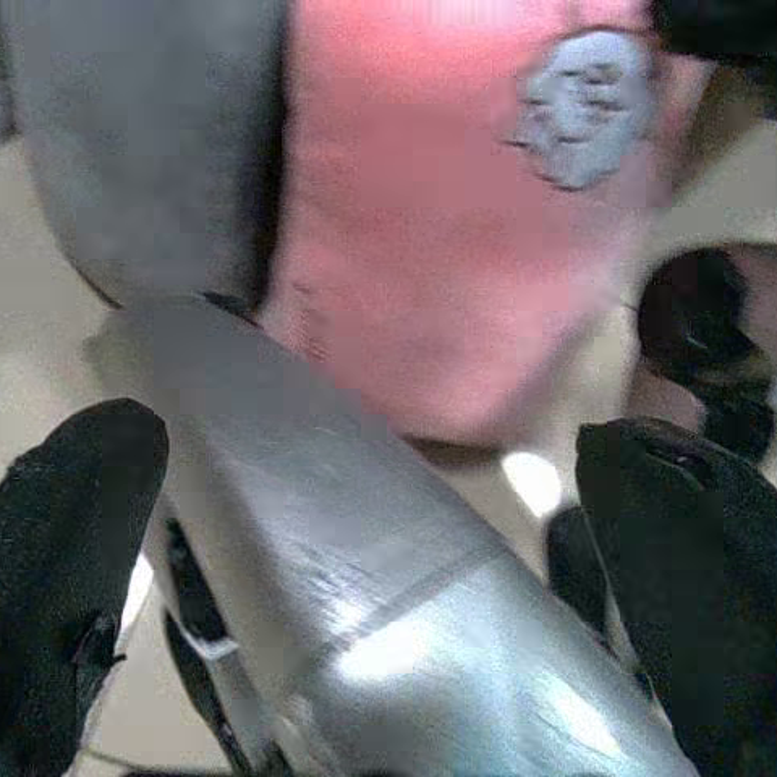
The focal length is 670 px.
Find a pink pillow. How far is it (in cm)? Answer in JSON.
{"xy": [483, 144], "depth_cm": 38.2}
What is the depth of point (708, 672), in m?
0.07
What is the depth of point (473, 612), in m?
0.14
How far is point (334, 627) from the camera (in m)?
0.14
